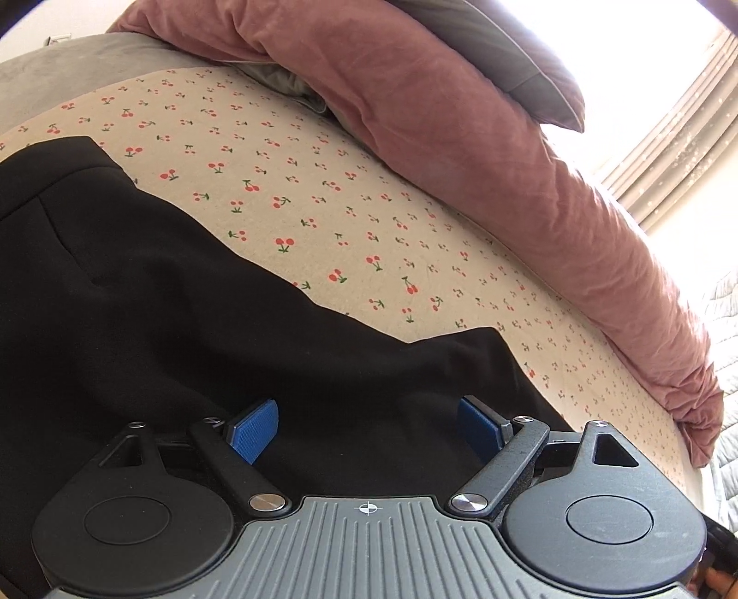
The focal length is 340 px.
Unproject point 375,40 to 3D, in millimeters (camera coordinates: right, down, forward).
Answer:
(6, -322, 302)

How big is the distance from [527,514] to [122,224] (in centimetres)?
17.7

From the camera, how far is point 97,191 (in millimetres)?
122

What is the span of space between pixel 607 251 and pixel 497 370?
328 mm

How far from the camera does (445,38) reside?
1.227 feet

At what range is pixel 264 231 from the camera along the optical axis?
23.1 cm

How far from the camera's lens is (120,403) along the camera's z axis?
0.326ft

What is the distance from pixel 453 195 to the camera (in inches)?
15.56

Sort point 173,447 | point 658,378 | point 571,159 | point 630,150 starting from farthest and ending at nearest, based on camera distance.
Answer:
point 630,150, point 658,378, point 571,159, point 173,447

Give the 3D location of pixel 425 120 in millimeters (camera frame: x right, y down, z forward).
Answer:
(63, -225, 342)

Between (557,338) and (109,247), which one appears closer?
(109,247)

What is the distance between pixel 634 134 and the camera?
1465mm

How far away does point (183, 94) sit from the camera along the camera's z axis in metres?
0.269

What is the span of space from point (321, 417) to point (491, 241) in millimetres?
397

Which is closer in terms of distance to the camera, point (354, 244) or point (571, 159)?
point (354, 244)

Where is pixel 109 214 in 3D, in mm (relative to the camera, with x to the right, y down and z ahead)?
(-121, -48, 121)

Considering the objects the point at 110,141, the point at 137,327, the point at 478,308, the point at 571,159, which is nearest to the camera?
the point at 137,327

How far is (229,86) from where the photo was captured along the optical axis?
330 millimetres

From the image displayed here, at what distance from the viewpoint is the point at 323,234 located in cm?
26.2

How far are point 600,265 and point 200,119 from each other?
0.528 m

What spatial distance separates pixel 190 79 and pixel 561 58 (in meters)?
0.487

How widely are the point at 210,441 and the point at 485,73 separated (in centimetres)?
54.6

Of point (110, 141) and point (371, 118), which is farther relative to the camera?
point (371, 118)
